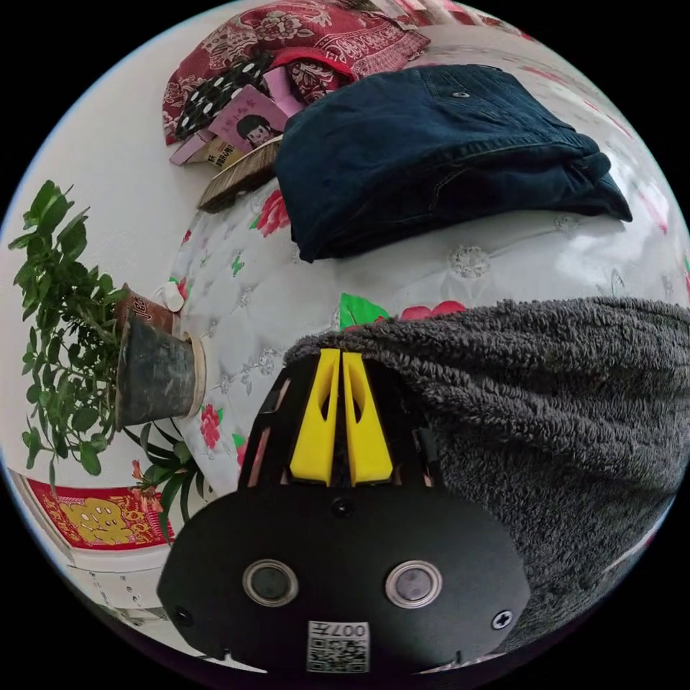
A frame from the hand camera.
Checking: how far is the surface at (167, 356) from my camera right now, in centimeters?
22.4 cm.
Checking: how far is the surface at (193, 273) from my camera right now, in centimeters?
41.0 cm.
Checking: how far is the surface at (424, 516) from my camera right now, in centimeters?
4.3 cm.
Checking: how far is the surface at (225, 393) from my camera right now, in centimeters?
25.0 cm.
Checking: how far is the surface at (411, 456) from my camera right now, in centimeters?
6.5 cm.
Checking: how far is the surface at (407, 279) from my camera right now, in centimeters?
14.8 cm.
